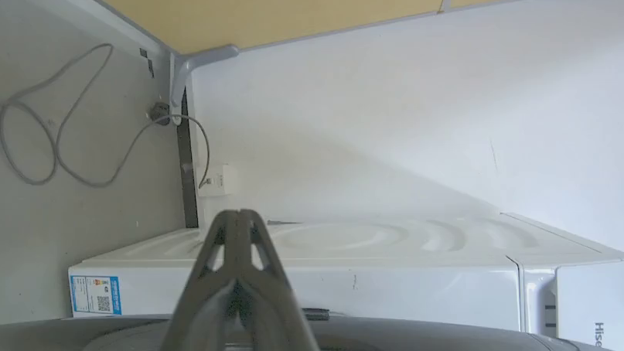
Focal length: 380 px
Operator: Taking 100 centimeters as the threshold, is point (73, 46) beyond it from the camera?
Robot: no
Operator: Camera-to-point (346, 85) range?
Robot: 111.5 centimeters
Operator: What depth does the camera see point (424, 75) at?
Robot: 110.1 centimeters
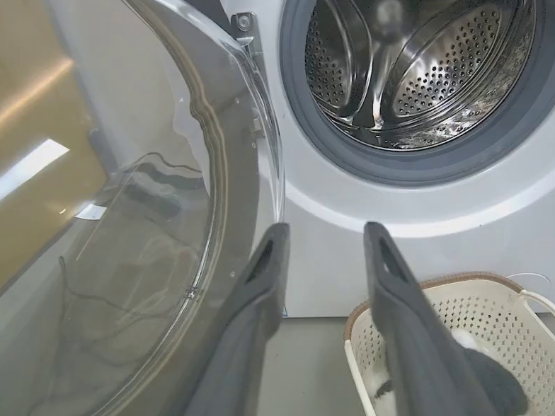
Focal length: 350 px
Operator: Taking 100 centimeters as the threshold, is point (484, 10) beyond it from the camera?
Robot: no
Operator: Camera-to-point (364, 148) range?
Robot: 45.9 centimeters
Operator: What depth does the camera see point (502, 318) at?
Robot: 50.5 centimeters
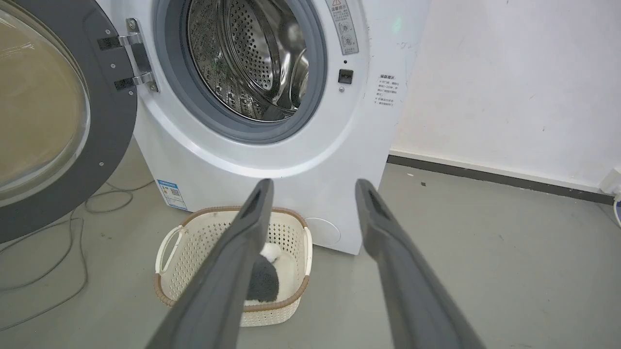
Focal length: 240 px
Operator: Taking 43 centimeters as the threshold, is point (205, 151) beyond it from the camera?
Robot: yes
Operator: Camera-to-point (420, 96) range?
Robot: 81.8 centimeters
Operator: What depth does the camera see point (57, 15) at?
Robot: 32.4 centimeters
